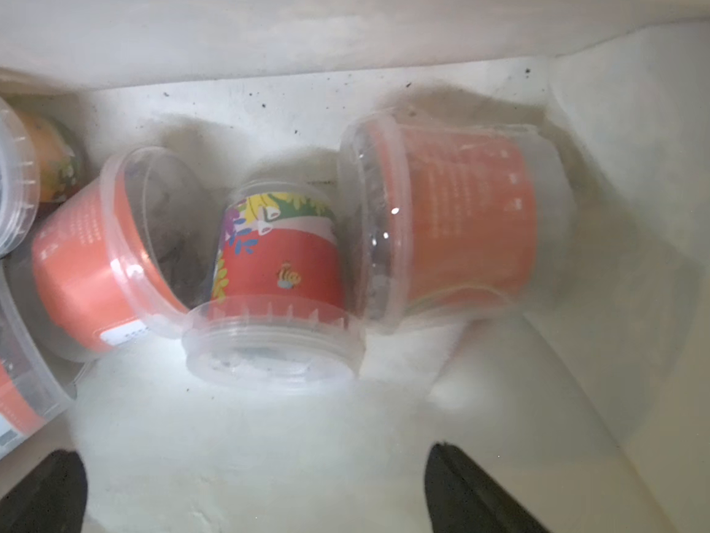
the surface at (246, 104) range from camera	176mm.
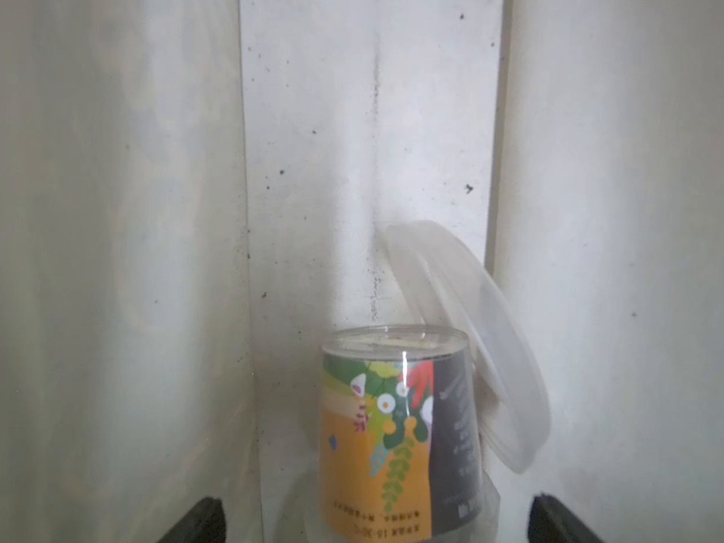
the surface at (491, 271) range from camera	153mm.
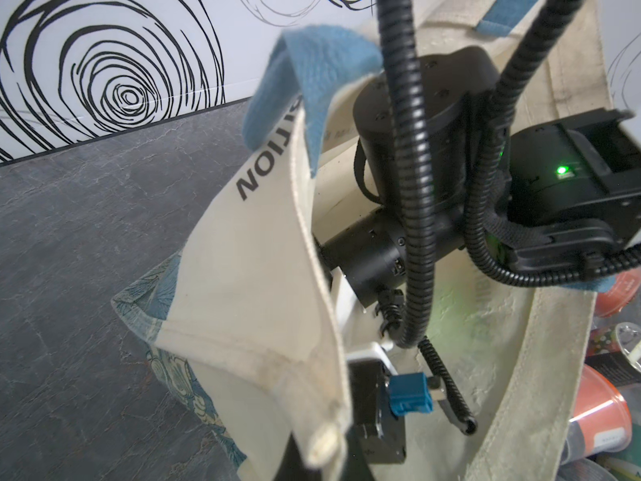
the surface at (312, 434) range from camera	61mm.
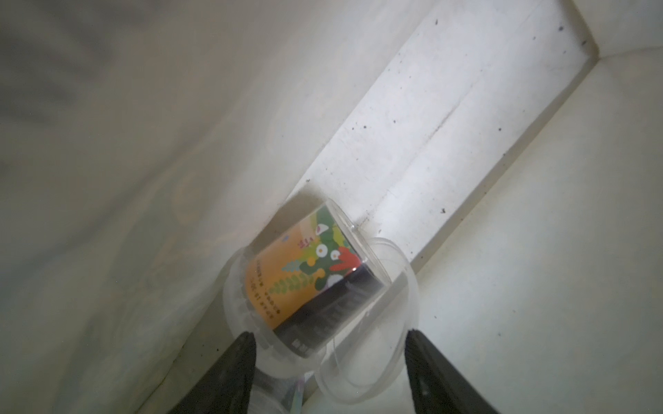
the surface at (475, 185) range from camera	150mm.
